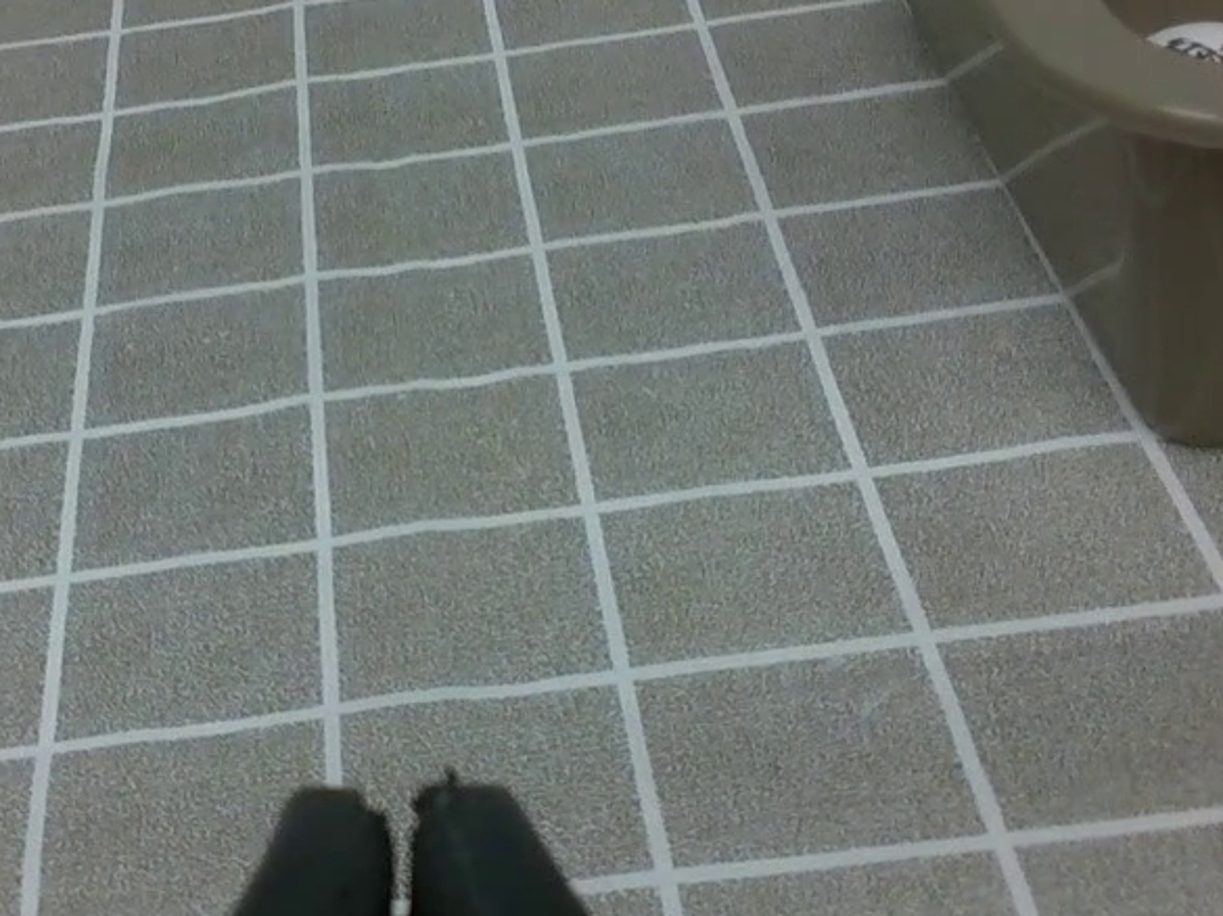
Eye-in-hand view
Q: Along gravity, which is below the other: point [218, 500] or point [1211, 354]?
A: Point [218, 500] is lower.
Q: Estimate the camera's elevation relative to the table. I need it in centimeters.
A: The camera is at 23.4 cm.
